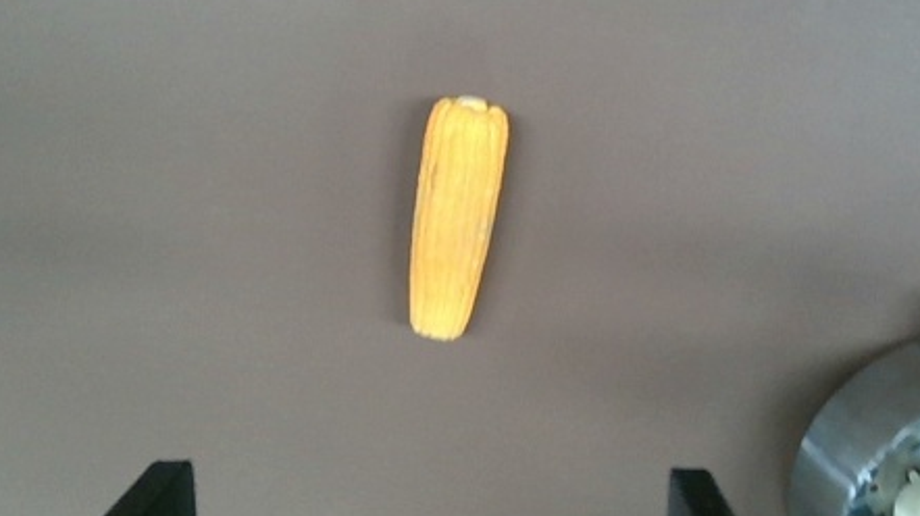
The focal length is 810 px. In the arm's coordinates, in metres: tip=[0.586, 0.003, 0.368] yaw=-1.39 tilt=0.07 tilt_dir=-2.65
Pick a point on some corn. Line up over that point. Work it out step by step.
Corn: at (467, 136)
Where the gripper would land: (457, 193)
Error right in the image ≈ 0.006 m
Error up in the image ≈ 0.034 m
Image right, in the arm's axes = (cos(yaw), sin(yaw)) = (cos(-1.39), sin(-1.39)) = (0.180, -0.984)
Image up, in the arm's axes = (-sin(yaw), cos(yaw)) = (0.984, 0.180)
Move = error right × image right + error up × image up = 0.006 × (0.180, -0.984) + 0.034 × (0.984, 0.180) = (0.035, 0.000) m
Target = tip + move = (0.586, 0.003) + (0.035, 0.000) = (0.621, 0.003) m
Distance to move = √(0.035² + 0.000²) = 0.035 m
Lined up already (within 0.02 m)? 0.035 ≥ 0.02, so no
